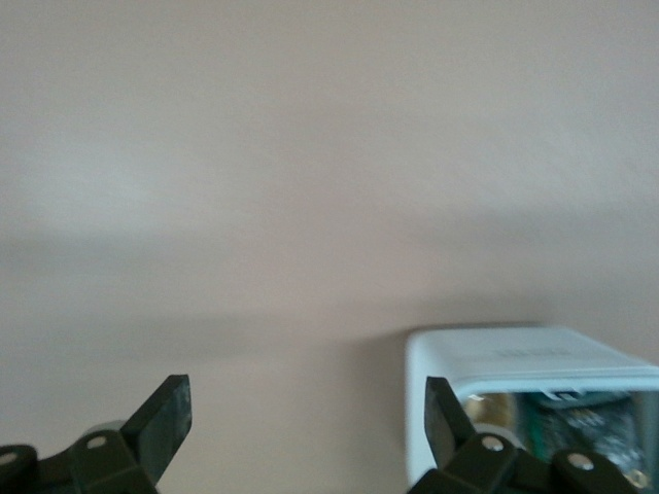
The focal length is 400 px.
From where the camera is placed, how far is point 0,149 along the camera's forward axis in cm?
32.4

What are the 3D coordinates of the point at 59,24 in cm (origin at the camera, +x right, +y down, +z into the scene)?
(-21.7, -18.0, 31.4)

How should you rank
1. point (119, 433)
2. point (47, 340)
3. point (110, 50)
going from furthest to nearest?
point (47, 340)
point (110, 50)
point (119, 433)

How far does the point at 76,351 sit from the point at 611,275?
469 mm

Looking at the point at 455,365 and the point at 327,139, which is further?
the point at 327,139

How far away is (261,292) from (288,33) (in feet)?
0.698

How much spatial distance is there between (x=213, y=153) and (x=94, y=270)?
0.467ft

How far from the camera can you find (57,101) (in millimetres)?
320

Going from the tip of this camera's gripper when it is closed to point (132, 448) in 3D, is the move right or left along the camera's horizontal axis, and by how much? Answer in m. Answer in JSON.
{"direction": "left", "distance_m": 0.046}

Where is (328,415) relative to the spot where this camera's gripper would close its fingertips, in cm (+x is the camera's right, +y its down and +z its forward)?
(0.7, 8.3, 18.9)

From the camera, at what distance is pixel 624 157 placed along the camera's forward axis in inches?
13.15

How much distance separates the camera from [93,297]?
33.9cm

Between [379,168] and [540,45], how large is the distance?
16.4 centimetres

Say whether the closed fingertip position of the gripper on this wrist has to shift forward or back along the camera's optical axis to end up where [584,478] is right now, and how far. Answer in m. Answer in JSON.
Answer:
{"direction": "back", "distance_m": 0.075}

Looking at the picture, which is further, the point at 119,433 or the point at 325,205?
the point at 325,205

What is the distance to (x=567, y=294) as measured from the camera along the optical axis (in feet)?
1.133

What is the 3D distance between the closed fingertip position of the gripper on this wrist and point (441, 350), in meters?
0.149

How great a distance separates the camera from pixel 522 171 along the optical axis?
1.094 ft

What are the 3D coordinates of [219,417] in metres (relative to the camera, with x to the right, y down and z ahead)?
(-0.100, 0.147, 0.352)

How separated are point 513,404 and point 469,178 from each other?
0.178 metres

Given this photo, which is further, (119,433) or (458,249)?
(458,249)

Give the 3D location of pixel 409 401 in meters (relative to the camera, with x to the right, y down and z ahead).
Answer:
(0.066, 0.130, 0.343)

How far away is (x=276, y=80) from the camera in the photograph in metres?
0.322

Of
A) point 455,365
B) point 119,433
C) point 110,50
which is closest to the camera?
point 119,433

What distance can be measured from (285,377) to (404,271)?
13.8 centimetres

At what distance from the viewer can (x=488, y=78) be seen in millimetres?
325

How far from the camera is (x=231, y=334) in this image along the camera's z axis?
1.129ft
